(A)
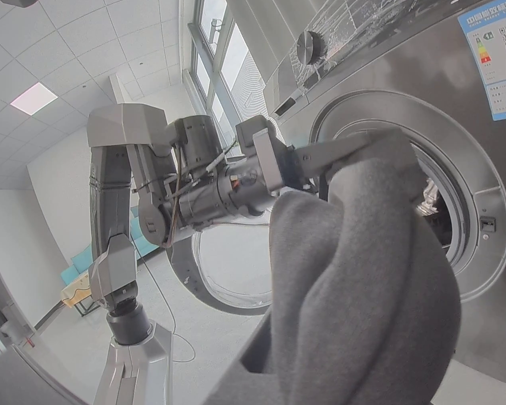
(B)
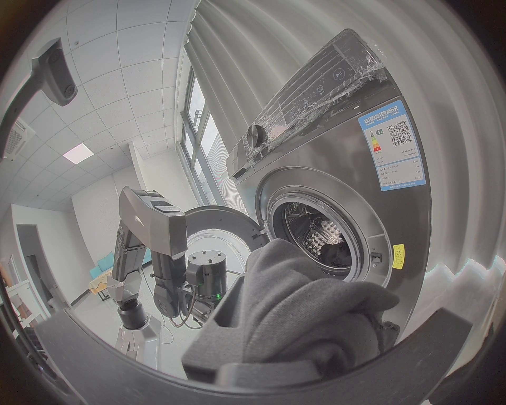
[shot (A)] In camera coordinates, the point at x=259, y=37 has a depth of 976 mm.
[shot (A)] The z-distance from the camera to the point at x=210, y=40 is 2146 mm.
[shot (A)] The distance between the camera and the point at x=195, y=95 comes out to 3634 mm.
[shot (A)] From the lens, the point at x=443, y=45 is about 114 mm away.
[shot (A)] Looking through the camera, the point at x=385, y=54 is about 181 mm away.
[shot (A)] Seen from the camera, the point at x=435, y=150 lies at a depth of 194 mm.
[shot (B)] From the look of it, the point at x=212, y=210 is 481 mm from the camera.
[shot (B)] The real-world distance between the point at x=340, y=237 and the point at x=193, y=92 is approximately 2962 mm.
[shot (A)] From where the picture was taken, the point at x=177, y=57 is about 3081 mm away.
